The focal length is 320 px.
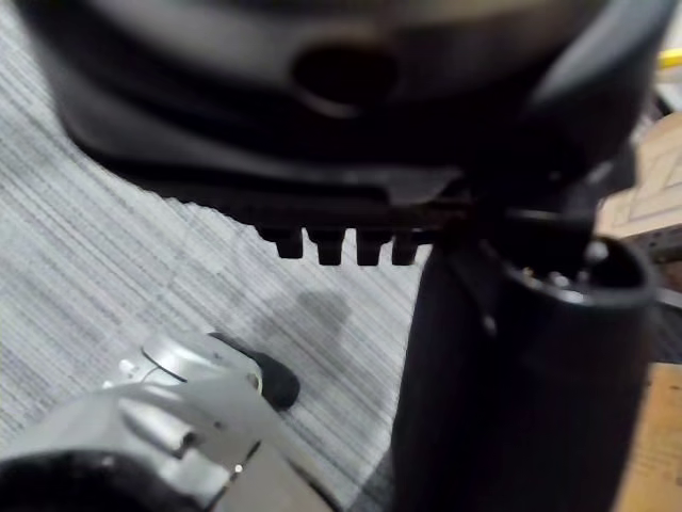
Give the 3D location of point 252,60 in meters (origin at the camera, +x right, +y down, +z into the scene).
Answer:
(-0.014, -0.029, 0.044)

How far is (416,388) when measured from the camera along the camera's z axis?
67mm

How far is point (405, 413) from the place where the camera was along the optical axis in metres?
0.071

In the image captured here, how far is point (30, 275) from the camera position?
475mm

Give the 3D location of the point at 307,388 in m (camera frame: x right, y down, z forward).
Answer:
(-0.084, 0.201, 0.558)

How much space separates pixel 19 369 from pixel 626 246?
697 millimetres

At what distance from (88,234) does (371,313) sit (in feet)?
1.567

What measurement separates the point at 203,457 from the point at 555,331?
4.13 inches

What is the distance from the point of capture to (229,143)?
53 mm

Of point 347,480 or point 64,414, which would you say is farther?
point 347,480

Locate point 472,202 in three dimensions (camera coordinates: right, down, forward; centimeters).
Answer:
(2.1, -1.3, 5.8)

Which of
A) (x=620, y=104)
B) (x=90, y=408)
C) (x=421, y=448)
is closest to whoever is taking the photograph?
(x=620, y=104)

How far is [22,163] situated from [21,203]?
0.061 meters

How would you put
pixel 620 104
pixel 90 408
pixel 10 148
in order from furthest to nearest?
1. pixel 10 148
2. pixel 90 408
3. pixel 620 104

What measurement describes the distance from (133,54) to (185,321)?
546 millimetres

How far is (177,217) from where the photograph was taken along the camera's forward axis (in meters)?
0.528

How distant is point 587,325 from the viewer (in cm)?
4.4

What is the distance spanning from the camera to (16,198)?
47.3 cm

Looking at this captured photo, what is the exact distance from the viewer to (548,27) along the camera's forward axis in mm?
37

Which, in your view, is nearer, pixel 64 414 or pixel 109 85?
pixel 109 85

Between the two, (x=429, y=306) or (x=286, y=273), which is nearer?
(x=429, y=306)

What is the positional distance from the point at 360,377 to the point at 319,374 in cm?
7.7

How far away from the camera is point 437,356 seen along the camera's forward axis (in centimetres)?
6.1
